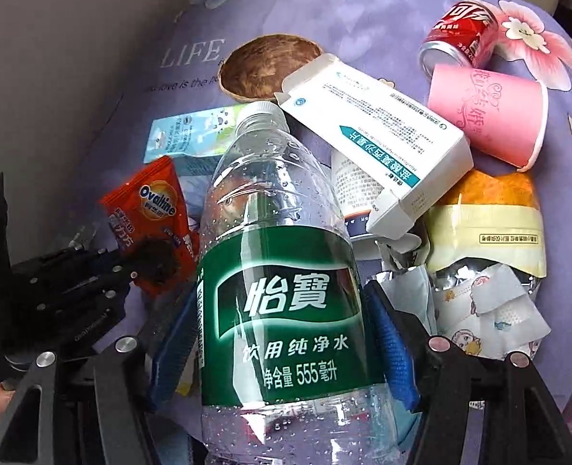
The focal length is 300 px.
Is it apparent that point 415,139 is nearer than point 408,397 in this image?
No

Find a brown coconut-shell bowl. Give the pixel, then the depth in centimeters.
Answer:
(269, 66), 27.2 centimeters

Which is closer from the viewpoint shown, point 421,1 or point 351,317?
point 351,317

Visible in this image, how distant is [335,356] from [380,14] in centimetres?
34.6

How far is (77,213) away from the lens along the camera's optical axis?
32.1 centimetres

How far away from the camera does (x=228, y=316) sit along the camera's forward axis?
0.276 ft

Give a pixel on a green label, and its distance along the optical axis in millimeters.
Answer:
[279,287], 85 millimeters

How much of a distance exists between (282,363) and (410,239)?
0.115 meters

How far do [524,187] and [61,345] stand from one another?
28.9 cm

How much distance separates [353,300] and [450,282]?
0.116 metres

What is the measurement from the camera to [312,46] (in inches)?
9.44

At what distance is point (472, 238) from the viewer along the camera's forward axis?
0.493 ft

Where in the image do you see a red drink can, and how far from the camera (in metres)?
(462,32), 0.172 metres

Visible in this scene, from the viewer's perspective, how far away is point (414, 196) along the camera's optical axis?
140mm

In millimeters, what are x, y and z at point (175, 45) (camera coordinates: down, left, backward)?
(-271, 163, -348)

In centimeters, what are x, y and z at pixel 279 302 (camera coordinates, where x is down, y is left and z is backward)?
(2.0, 0.2, -8.2)

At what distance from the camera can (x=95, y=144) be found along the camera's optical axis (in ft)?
1.128

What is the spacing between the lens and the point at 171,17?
38.0 centimetres

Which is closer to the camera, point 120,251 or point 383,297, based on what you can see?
point 383,297

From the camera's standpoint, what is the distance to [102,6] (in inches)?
12.02
